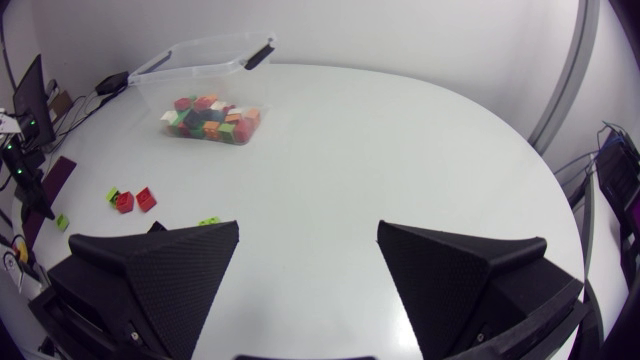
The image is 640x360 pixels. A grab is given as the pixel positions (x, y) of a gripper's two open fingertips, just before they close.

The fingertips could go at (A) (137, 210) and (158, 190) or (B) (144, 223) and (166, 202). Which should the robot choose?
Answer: A

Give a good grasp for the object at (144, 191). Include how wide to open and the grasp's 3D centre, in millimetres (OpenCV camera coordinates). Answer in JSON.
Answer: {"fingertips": [[136, 210], [159, 191]], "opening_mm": 60, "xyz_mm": [-298, 59, 335]}

